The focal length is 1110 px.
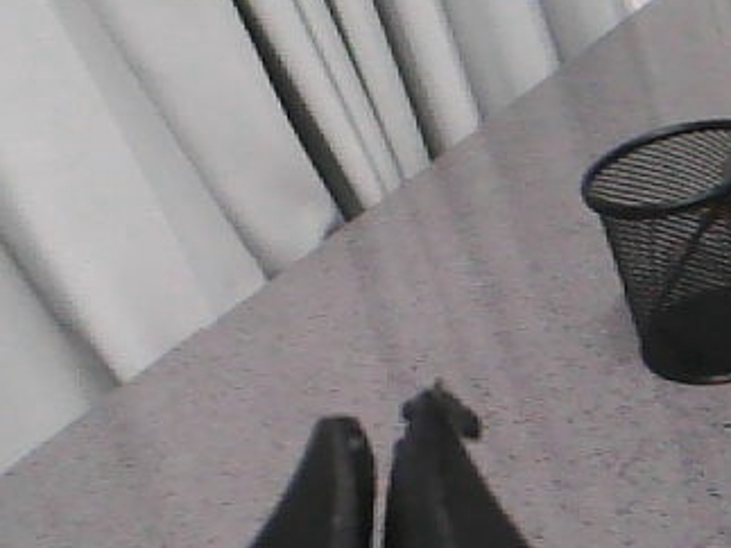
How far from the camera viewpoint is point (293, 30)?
2.693 feet

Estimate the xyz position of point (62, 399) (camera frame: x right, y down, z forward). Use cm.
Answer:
(-19.3, 7.9, 72.6)

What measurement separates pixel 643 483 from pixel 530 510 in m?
0.050

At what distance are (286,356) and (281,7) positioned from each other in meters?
0.272

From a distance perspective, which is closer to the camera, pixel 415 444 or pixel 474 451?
pixel 415 444

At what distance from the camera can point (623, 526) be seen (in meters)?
0.463

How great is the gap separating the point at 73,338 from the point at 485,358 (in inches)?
11.23

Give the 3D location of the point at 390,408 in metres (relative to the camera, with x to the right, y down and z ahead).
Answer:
(0.013, 0.072, 0.606)

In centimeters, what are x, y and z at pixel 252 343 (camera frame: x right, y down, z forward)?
(-7.3, 4.4, 73.1)

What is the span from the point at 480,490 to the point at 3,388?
64.1cm

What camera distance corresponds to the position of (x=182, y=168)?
0.754 meters

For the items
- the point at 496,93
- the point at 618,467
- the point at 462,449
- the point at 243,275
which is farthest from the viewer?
the point at 496,93

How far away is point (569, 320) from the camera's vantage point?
0.616m

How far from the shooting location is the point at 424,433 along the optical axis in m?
0.114

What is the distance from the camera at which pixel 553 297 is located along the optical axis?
64.5 centimetres

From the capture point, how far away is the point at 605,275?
25.41 inches

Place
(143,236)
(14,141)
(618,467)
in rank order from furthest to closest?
(143,236) > (14,141) > (618,467)

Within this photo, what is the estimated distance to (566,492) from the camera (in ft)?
1.621

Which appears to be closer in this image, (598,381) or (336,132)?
(598,381)

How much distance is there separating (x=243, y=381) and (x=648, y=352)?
26.1 centimetres

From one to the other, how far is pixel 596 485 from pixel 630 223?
4.53 inches

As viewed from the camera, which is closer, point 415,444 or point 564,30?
point 415,444

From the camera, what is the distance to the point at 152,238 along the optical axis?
739mm
